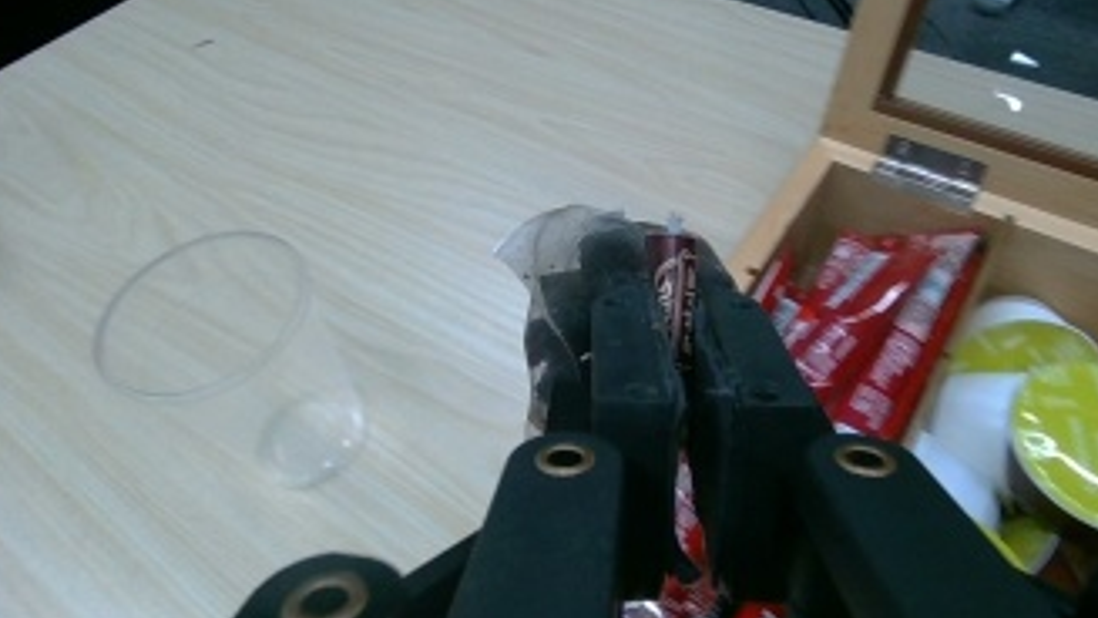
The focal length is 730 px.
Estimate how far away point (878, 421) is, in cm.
22.2
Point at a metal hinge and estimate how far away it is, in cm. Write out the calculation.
Location: (935, 172)
Edge pixels: (886, 154), (977, 188)
Size in pixels = sqrt((977 - 886)^2 + (188 - 154)^2) = 97 px
Physical size: about 3.6 cm
Distance from the camera = focal length * physical size / size in pixels = 730 * 3.6 / 97 = 27.1 cm
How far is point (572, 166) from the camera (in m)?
0.410
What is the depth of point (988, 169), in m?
0.273
